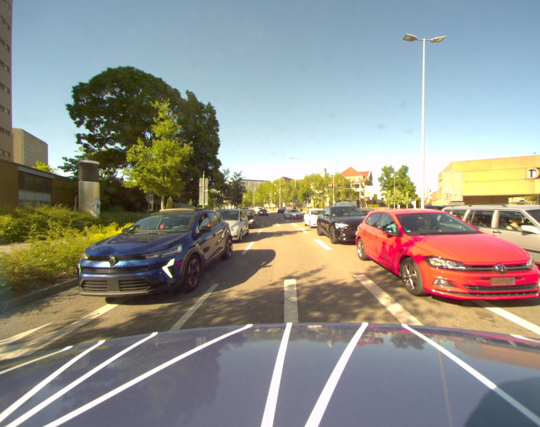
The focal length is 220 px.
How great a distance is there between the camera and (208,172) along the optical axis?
34879mm

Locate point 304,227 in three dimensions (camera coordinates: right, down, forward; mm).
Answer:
(2976, 1167, 18472)

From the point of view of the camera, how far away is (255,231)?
16.5 m

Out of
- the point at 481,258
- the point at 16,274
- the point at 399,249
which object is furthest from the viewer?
the point at 16,274

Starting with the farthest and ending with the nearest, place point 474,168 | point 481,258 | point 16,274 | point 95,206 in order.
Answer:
1. point 474,168
2. point 95,206
3. point 16,274
4. point 481,258

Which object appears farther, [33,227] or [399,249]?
[33,227]

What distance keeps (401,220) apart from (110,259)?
5.39 meters

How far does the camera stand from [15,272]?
4.61m

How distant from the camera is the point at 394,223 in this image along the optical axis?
4.51m

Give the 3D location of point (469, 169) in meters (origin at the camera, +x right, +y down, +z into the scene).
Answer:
(26.52, -5.86, 27.34)

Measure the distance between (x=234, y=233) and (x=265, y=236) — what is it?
3.63 m

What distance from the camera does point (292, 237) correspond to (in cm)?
1259

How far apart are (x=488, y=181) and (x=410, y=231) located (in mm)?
32323

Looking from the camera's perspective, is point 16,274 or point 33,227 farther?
point 33,227

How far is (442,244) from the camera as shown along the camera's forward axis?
365 cm

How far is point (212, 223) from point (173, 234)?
1001 millimetres

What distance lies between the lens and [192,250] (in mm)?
4517

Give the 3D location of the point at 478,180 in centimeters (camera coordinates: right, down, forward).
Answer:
(2731, -433, 2686)

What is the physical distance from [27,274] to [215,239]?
3519mm

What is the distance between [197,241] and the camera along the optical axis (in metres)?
4.99

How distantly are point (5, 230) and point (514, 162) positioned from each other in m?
44.2

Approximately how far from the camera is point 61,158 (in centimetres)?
1729

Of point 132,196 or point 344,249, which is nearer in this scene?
point 344,249
